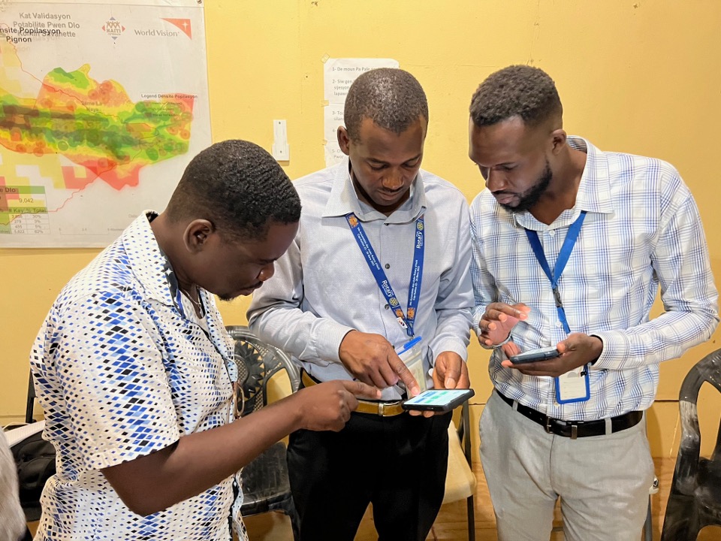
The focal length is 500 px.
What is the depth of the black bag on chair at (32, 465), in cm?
199.3
